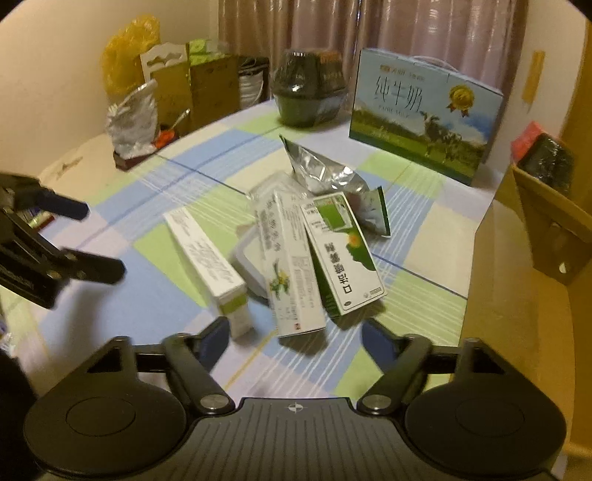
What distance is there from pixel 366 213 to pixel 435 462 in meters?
0.307

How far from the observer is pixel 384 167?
47.6 cm

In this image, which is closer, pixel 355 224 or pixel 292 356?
pixel 292 356

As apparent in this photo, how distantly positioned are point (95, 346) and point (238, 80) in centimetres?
146.8

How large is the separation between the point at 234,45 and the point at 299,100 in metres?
1.563

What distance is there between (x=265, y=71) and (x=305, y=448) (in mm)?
1757

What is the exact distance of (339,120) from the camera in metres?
0.622

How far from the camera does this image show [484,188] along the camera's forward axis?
0.464m

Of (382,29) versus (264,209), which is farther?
(382,29)

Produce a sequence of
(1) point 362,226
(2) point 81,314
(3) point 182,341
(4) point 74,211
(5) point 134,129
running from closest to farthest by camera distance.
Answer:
1. (3) point 182,341
2. (4) point 74,211
3. (2) point 81,314
4. (1) point 362,226
5. (5) point 134,129

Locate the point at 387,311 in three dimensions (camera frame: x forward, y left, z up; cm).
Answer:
(27.7, -9.8, -5.7)

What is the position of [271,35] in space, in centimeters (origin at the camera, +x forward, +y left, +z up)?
(125.4, 14.1, 131.4)

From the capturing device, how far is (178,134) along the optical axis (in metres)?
1.109

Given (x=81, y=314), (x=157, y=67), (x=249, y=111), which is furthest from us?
(x=157, y=67)

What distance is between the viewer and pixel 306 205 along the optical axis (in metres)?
0.267

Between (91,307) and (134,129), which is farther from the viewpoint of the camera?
(134,129)

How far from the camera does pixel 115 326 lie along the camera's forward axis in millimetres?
243

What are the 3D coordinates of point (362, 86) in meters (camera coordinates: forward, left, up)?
(0.457, -0.131, 0.334)

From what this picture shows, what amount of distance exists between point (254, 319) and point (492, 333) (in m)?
0.216

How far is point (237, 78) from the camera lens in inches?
48.40

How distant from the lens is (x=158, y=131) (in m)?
1.059

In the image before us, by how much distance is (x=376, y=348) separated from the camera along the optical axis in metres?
0.113

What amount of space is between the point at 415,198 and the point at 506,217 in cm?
19.4
